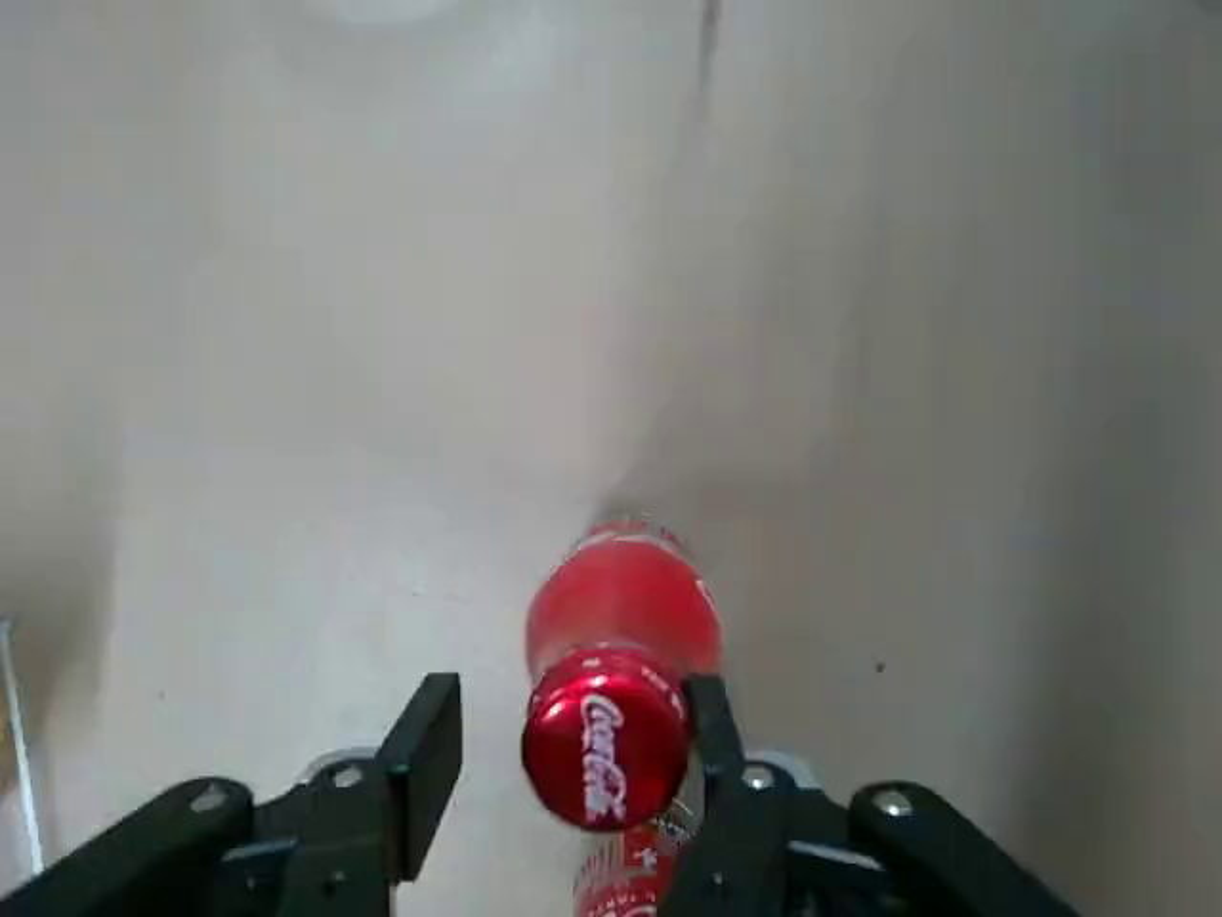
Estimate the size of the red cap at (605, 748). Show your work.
Physical size ≈ 3.1 cm
Edge pixels: (605, 648), (605, 830)
Apparent size = 830 − 648 = 182 px
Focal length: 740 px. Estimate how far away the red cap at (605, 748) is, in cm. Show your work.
Depth = focal length × physical size / apparent size = 740 × 3.1 / 182 = 12.6 cm
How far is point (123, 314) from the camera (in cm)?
31.3
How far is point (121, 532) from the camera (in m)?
0.314
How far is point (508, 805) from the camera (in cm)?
30.8
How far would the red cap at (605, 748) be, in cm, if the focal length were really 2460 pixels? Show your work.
Depth = focal length × physical size / apparent size = 2460 × 3.1 / 182 = 41.9 cm
